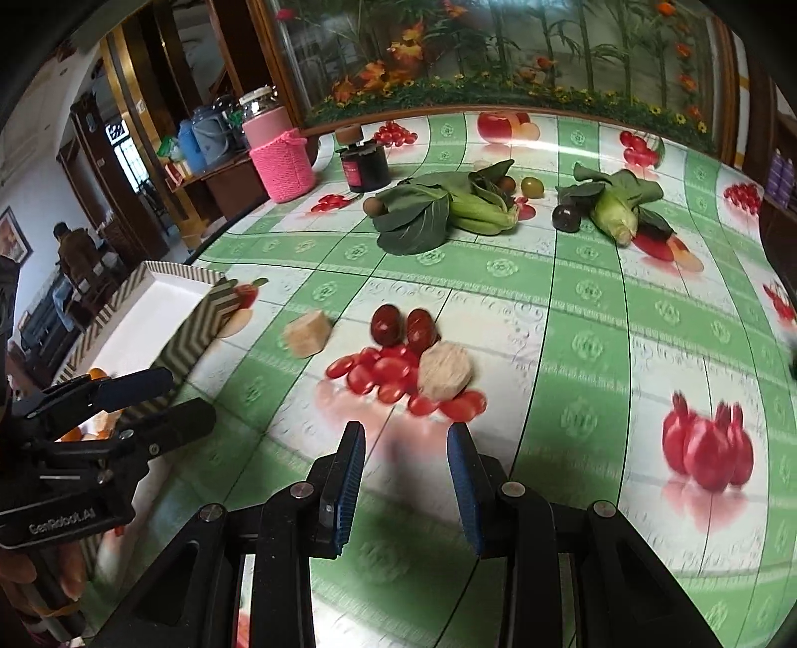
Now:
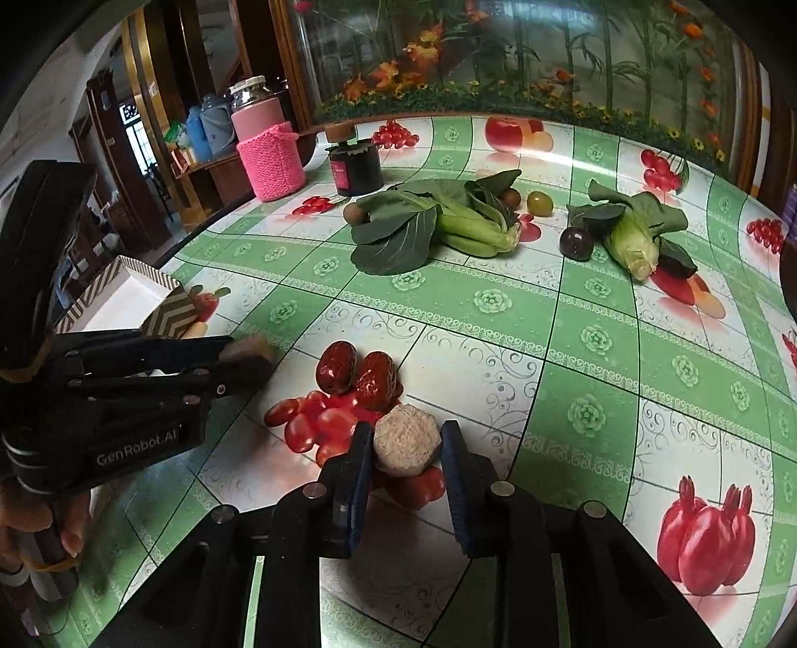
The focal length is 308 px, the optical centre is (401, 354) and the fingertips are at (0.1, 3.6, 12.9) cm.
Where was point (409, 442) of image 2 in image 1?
[447, 368]
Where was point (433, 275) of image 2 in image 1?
[451, 251]
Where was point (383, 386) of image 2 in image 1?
[428, 332]
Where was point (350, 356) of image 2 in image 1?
[396, 314]
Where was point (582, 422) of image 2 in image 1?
[584, 351]
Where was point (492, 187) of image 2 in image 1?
[490, 176]
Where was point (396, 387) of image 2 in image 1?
[436, 335]
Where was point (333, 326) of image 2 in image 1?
[374, 297]
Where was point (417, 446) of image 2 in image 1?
[453, 372]
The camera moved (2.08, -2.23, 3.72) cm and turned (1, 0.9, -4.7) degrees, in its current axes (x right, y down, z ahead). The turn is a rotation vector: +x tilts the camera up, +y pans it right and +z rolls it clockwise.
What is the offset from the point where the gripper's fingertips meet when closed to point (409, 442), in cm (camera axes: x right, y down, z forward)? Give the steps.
Match in image 1: (447, 368)
Lens distortion: small
With the camera's turn undone = (447, 368) rotated by (-1, -0.9, 4.7) degrees = (441, 377)
Disparity in y = 377 - 442 = -65 px
Pixels from centre = 377 - 354 = 23 px
Depth = (focal length * move down - pixels from centre * move ahead) / disparity = (308 * (-2.23) - 23 * 3.72) / (-65) = (-686.84 - 85.56) / (-65) = -772.4 / (-65) = 11.9 cm
Right of the camera = (x - centre x) * depth / focal length = (409 - 401) * 11.9 / 308 = 0.3 cm
Down from the camera = (y - centre y) * depth / focal length = (442 - 354) * 11.9 / 308 = 3.4 cm
Offset = (right, down, depth) - fingertips = (0.3, 3.4, 11.9) - (0.1, 3.6, 12.9) = (0.2, -0.2, -1.0) cm
Would the fingertips close on that exact spot? yes
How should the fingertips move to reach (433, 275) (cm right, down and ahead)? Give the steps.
Match in image 1: (451, 251)
Lens distortion: too large to triangulate
Estimated depth: about 20.0 cm
Right of the camera: about 2.2 cm
Down from the camera: about -5.3 cm
Offset = (right, down, depth) - fingertips = (2.2, -5.3, 20.0) - (0.1, 3.6, 12.9) = (2.1, -8.9, 7.1) cm
Would the fingertips close on that exact spot? no
